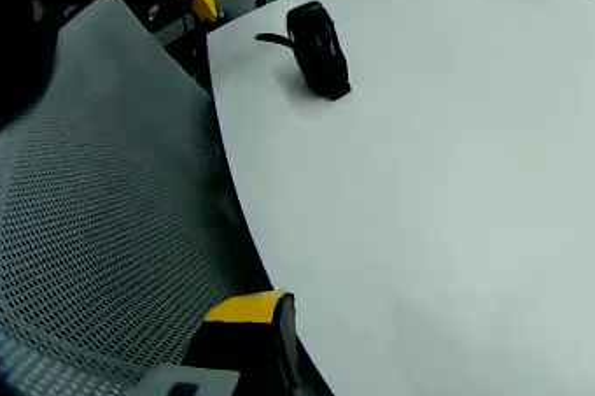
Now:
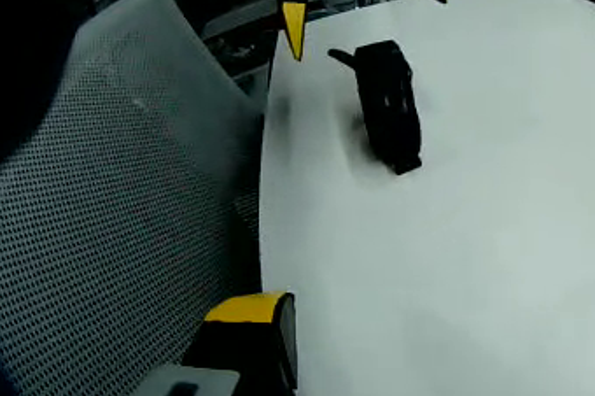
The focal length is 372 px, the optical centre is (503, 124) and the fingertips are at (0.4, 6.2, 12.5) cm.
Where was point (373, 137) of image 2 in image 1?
[309, 79]
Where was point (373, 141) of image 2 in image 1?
[309, 81]
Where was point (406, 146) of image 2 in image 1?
[337, 79]
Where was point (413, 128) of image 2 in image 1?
[342, 66]
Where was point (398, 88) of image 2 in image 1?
[326, 31]
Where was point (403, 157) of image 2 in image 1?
[335, 86]
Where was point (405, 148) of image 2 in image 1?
[336, 80]
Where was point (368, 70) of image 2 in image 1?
[298, 25]
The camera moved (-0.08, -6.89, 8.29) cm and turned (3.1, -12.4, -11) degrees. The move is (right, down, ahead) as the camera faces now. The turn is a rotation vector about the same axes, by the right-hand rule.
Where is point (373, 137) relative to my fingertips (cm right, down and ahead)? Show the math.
In image 1: (309, 79)
Lens distortion: too large to triangulate
Estimated depth ≈ 31.0 cm
Right of the camera ≈ -11.3 cm
Down from the camera ≈ 1.1 cm
Offset = (right, down, depth) − fingertips = (-11.3, 1.1, 31.0) − (0.4, 6.2, 12.5) = (-11.7, -5.1, 18.5) cm
Between the fingers? no
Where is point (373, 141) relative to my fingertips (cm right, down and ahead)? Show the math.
In image 1: (309, 81)
Lens distortion: too large to triangulate
Estimated depth ≈ 31.1 cm
Right of the camera ≈ -11.3 cm
Down from the camera ≈ 1.4 cm
Offset = (right, down, depth) − fingertips = (-11.3, 1.4, 31.1) − (0.4, 6.2, 12.5) = (-11.7, -4.8, 18.6) cm
Between the fingers? no
